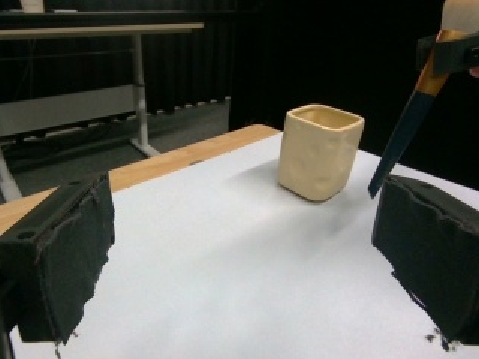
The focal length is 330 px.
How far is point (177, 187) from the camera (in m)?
0.47
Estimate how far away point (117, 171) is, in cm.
54.3
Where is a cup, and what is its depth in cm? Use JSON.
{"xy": [322, 129], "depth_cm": 39.4}
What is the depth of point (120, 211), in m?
0.41
